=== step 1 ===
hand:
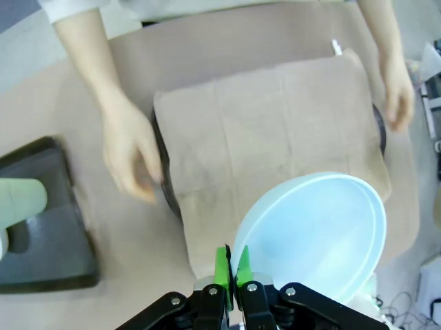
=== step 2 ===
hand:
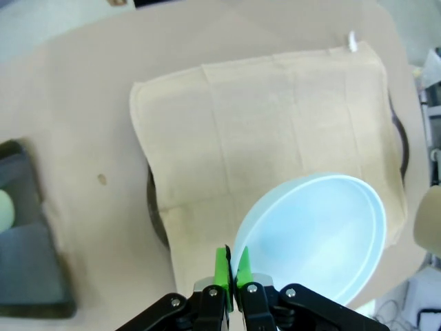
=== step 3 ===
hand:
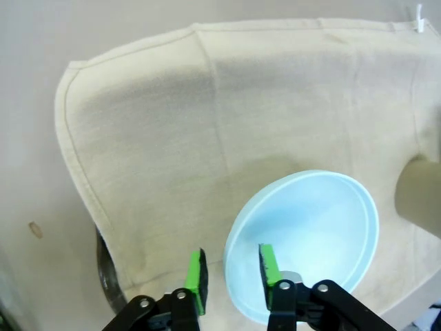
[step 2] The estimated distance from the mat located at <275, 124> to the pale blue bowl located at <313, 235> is 0.187 m.
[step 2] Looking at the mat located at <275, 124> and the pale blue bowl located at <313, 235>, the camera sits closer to the pale blue bowl.
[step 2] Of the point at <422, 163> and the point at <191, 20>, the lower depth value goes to the point at <191, 20>.
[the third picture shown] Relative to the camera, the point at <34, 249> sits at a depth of 0.156 m.
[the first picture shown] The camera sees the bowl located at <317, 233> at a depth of 0.156 m.
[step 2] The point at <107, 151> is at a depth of 0.301 m.
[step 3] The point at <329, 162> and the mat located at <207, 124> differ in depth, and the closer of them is the mat located at <207, 124>.
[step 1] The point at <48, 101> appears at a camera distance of 0.359 m.
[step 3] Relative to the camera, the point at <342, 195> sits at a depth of 0.154 m.
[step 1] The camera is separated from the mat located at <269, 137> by 0.386 m.
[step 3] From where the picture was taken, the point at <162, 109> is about 0.155 m away.
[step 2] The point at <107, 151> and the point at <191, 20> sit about 0.217 m from each other.
